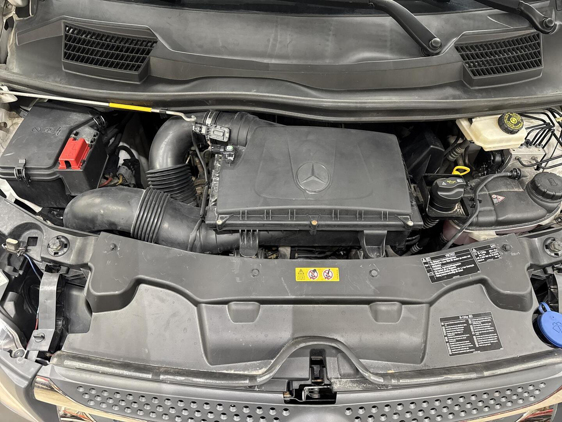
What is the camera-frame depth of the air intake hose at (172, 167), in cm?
89.0
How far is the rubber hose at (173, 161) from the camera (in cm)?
89.0
